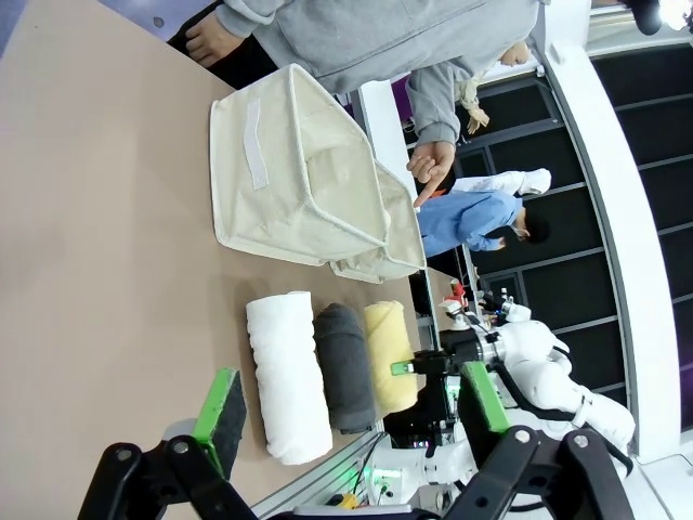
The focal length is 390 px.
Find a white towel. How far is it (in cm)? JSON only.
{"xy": [288, 374], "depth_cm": 44.4}
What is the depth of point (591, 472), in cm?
7.9
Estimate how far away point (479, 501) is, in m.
0.079
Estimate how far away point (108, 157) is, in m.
0.332
